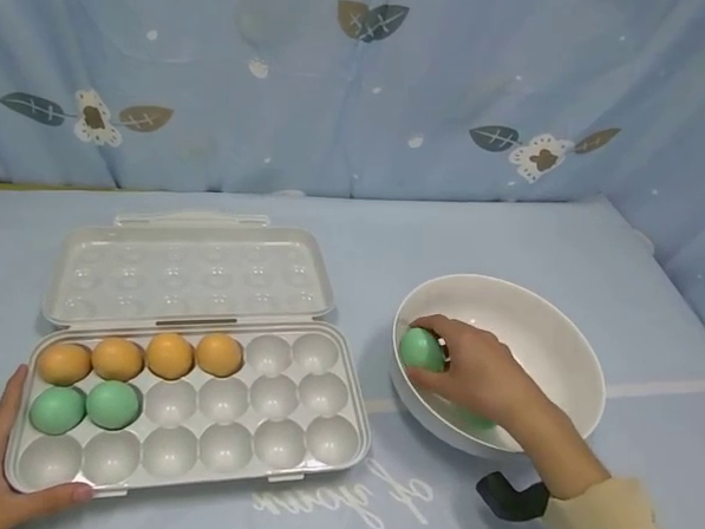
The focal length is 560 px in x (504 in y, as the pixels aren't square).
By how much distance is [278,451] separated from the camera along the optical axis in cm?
51.8

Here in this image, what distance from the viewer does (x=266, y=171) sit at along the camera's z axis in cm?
73.5

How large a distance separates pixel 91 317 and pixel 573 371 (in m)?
0.501

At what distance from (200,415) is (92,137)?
0.391m

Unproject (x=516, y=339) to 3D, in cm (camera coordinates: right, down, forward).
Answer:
(17.1, 8.6, 62.4)

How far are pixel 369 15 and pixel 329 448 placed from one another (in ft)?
1.549

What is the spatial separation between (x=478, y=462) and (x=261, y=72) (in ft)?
1.613

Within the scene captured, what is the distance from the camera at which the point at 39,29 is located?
50.6 centimetres

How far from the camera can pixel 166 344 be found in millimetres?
532

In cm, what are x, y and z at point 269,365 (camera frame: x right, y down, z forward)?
(-8.5, 11.2, 56.7)

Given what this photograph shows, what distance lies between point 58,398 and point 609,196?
2.672 ft

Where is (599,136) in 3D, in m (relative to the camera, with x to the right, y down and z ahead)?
(0.337, -0.198, 0.791)

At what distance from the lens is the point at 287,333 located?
1.937 feet

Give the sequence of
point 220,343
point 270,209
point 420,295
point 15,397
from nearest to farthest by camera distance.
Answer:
point 15,397 < point 220,343 < point 420,295 < point 270,209

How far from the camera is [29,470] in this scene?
456 millimetres

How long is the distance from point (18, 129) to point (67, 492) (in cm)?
44.8

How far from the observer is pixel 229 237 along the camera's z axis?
679 millimetres

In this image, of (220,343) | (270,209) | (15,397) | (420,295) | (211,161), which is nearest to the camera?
(15,397)

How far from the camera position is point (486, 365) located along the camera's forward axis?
517 millimetres

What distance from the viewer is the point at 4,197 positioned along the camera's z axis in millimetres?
654

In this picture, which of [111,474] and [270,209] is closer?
[111,474]

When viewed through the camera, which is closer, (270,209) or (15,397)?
(15,397)
